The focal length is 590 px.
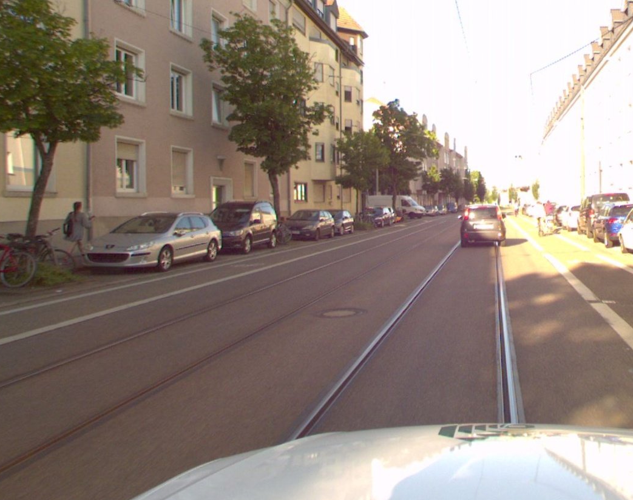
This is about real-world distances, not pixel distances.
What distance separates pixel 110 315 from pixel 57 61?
6.65 meters

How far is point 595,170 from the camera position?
39841 mm

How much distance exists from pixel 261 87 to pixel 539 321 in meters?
20.2

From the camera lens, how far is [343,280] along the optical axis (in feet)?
40.6

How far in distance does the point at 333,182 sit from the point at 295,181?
8516 mm

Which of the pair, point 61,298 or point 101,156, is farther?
point 101,156

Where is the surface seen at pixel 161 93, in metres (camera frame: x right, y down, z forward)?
(-5.42, -5.82, 23.90)

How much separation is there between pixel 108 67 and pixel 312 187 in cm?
2697

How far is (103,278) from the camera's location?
15.7 meters

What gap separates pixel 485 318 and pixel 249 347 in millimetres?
2878

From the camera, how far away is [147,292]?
12327 mm

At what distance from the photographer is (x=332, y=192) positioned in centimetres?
4587

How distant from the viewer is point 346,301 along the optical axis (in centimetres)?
970

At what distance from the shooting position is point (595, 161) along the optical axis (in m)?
39.1

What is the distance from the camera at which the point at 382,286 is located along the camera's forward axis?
1106 cm

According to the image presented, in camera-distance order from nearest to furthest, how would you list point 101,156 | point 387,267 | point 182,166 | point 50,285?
point 50,285 < point 387,267 < point 101,156 < point 182,166

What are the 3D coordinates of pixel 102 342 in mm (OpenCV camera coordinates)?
(-2331, 1029, 7912)

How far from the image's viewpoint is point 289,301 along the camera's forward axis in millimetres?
10069

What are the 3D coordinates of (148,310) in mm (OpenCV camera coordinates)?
(-2336, 859, 9999)

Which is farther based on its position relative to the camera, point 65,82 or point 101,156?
point 101,156

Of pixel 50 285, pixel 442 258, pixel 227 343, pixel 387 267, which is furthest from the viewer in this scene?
pixel 442 258

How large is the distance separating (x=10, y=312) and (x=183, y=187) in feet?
50.0
